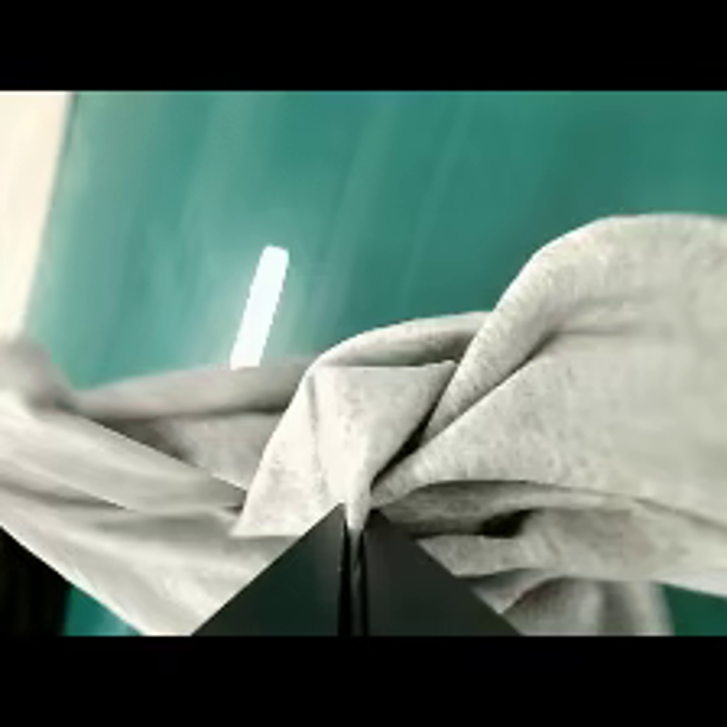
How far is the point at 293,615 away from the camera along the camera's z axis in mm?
113

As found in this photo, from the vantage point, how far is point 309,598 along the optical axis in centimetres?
12.0

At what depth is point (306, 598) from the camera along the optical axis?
119 mm

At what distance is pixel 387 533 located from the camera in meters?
0.147

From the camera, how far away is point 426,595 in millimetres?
118

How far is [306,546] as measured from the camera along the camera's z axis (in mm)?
142
